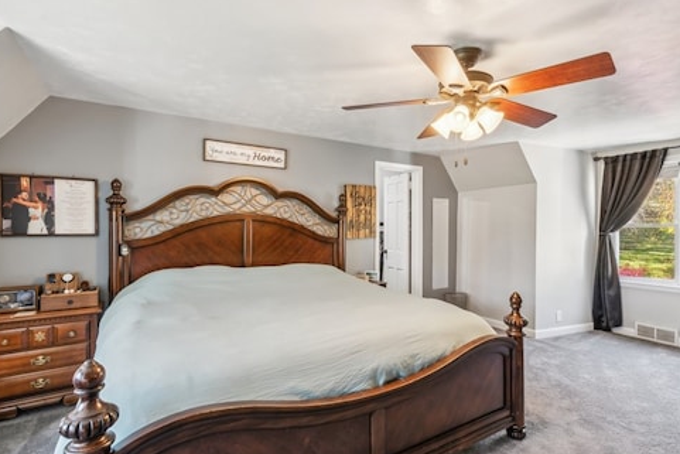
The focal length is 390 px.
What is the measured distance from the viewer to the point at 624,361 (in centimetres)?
369

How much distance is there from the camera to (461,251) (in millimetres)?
5459

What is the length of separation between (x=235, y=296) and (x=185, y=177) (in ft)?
4.75

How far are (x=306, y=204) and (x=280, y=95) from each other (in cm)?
143

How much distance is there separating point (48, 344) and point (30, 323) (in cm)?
19

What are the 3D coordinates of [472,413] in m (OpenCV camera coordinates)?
(0.79, 1.10, 2.23)

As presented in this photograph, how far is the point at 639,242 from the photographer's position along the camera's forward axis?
453cm

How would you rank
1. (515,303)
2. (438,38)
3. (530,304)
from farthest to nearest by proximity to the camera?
(530,304) > (515,303) > (438,38)

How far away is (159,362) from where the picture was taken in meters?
1.63

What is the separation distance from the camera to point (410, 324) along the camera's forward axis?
86.1 inches

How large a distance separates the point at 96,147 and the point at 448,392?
3.34m

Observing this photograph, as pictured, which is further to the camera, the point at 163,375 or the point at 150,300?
the point at 150,300

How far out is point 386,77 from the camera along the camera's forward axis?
2.57m

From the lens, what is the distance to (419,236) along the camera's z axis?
5.14 metres

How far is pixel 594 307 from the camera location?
4.80 metres

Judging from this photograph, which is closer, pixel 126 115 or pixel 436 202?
pixel 126 115

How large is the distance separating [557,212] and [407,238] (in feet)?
6.30

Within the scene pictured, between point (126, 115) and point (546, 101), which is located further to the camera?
point (126, 115)

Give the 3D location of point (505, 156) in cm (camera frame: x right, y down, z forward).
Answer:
(203, -87, 457)

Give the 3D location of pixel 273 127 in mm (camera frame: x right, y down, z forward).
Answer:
(-663, -1015, 3999)

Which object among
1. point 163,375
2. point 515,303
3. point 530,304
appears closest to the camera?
point 163,375

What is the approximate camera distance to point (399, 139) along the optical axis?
438 centimetres

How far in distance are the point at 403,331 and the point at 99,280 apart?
2.69 metres
